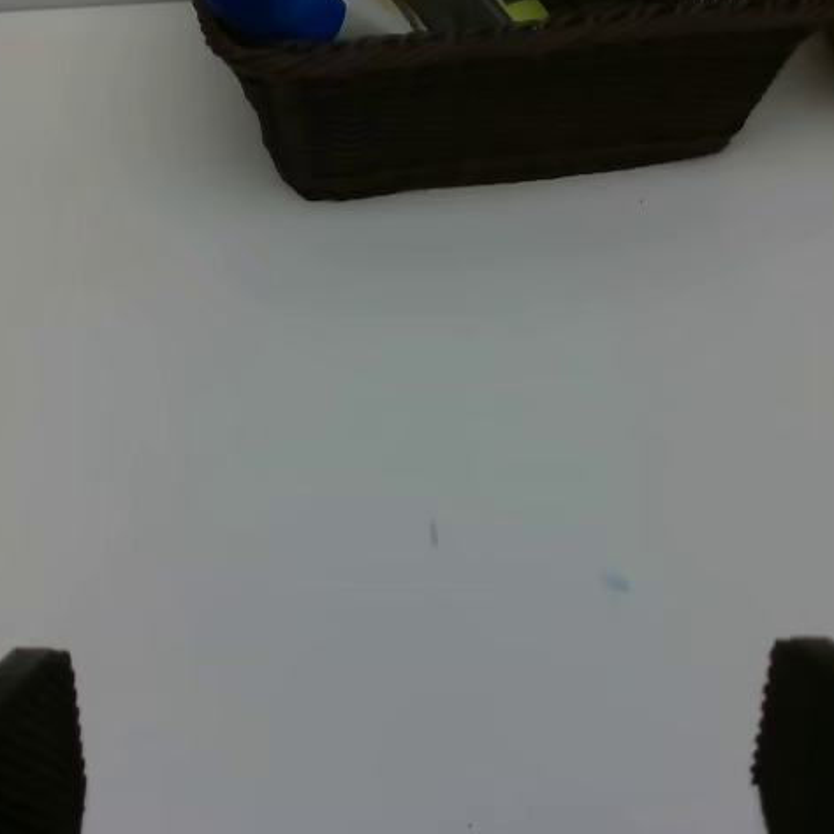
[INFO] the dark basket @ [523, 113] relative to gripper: Right by 61 mm, up by 10 mm and forward by 420 mm.
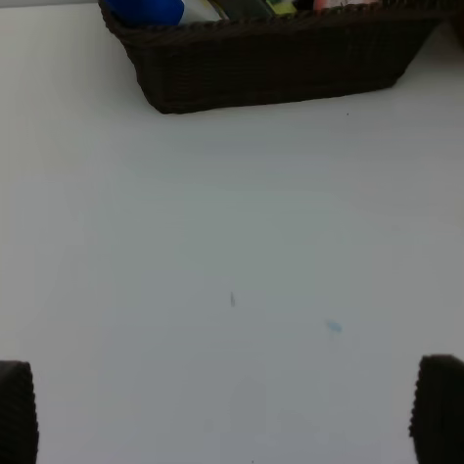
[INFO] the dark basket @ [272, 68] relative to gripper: Right by 53 mm, up by 6 mm and forward by 419 mm.
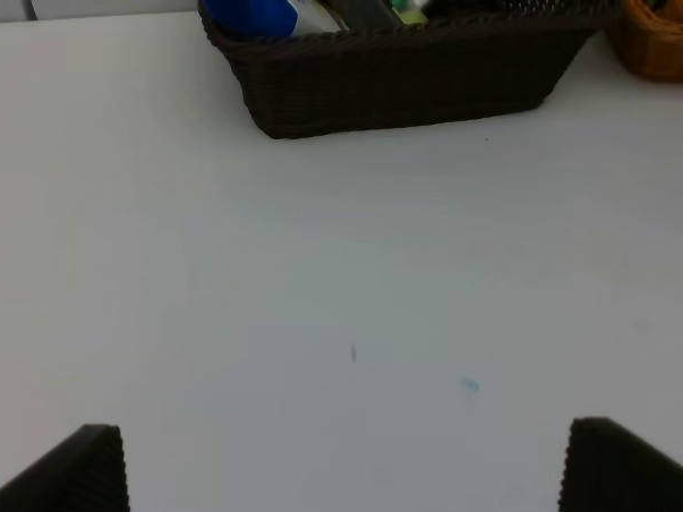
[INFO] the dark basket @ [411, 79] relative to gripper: Right by 61 mm, up by 10 mm and forward by 418 mm.
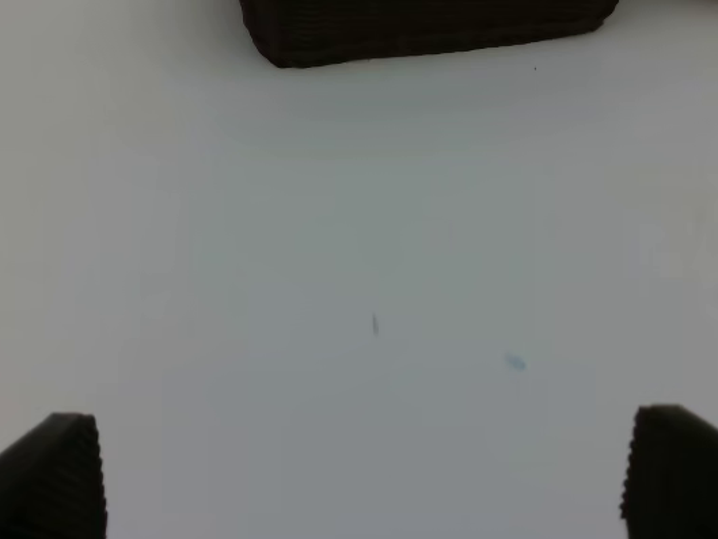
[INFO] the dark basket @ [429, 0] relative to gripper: Right by 52 mm, up by 10 mm and forward by 417 mm.
